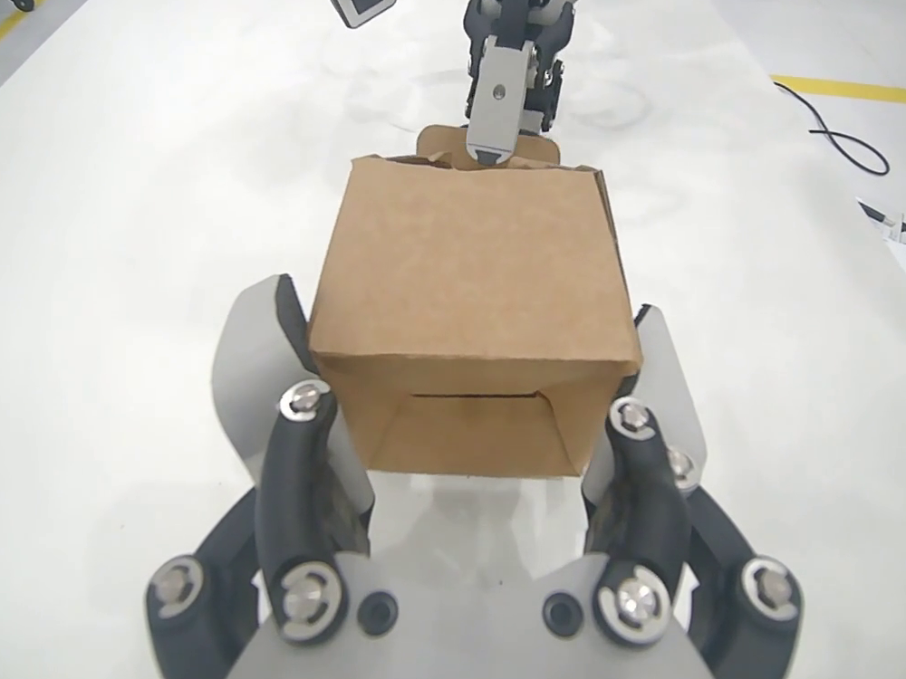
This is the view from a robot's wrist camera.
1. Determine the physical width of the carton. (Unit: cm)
7.9 centimetres, roughly.
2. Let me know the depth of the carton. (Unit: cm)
About 11.6 centimetres from the camera.
